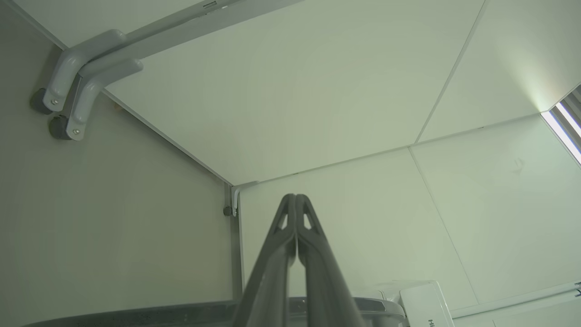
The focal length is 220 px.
| distance camera to point <93, 293> | 51.5 cm |
| depth at point <72, 291> | 47.4 cm |
| distance camera to point <82, 300> | 48.5 cm |
